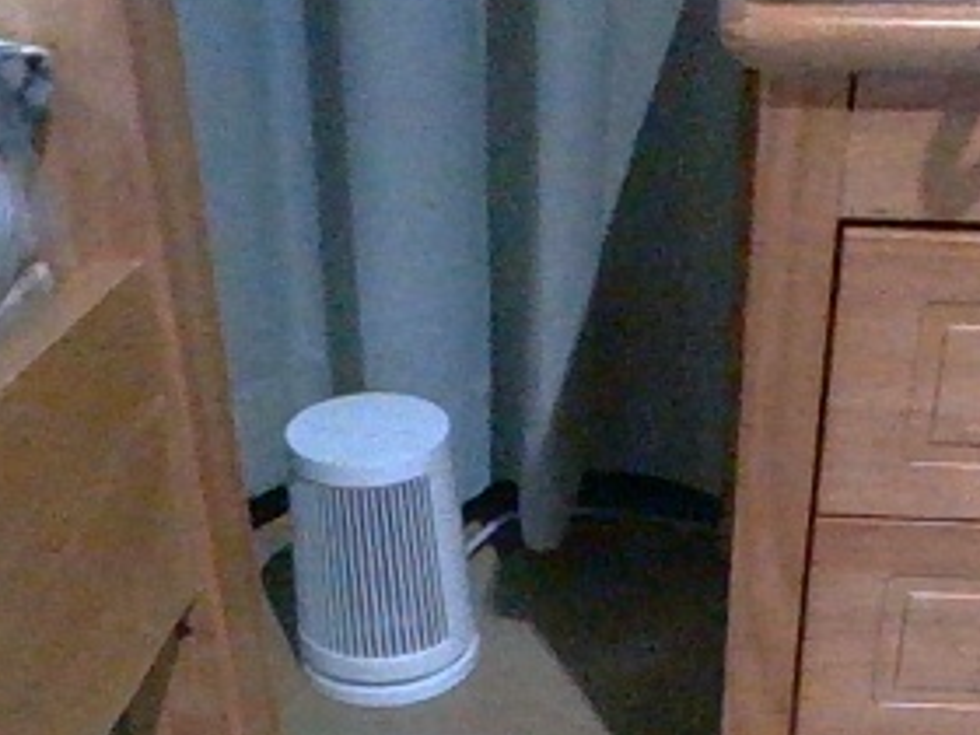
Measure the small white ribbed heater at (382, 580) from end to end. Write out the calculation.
True size: about 21.4 cm
Edge pixels: (362, 397), (396, 703)
Apparent size = sqrt((396 - 362)^2 + (703 - 397)^2) = 308 px
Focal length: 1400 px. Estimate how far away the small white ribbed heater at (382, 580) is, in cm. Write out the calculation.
Depth = focal length * true size / apparent size = 1400 * 21.4 / 308 = 97.3 cm
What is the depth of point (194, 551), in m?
0.64
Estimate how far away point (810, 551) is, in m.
0.73
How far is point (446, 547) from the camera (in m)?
0.96
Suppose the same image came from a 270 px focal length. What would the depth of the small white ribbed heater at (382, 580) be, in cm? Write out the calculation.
Depth = focal length * true size / apparent size = 270 * 21.4 / 308 = 18.8 cm
